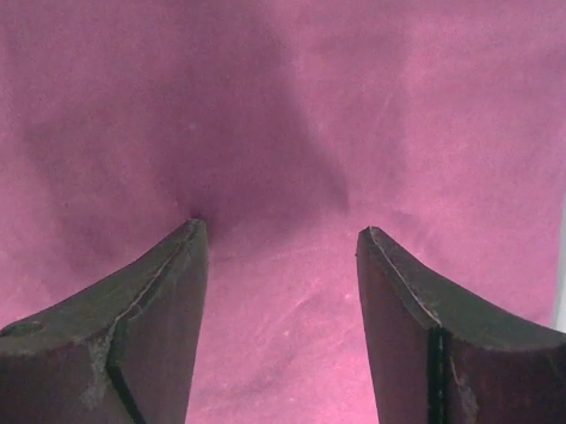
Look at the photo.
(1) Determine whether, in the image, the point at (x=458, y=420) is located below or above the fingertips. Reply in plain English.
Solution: The point at (x=458, y=420) appears below the fingertips in the image.
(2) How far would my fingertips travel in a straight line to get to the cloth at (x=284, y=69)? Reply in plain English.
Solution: From the fingertips, the distance to the cloth at (x=284, y=69) comes to 1.9 in.
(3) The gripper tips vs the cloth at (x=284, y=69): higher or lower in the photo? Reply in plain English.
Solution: In the photo, the gripper tips appear lower than the cloth at (x=284, y=69).
